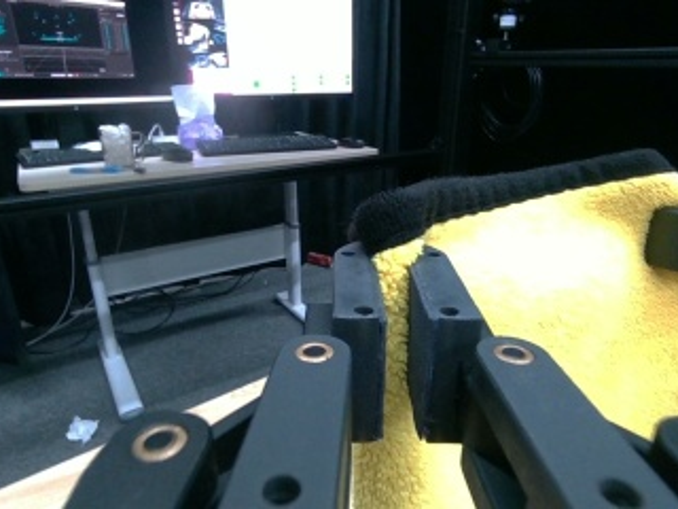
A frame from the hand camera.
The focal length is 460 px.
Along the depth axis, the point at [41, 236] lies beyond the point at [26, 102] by 0.4 meters.
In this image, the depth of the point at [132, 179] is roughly 1.1 meters.
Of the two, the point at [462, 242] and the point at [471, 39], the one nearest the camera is the point at [462, 242].
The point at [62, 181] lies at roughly 1.0 meters from the camera.
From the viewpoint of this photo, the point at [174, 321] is 1.9 meters away.
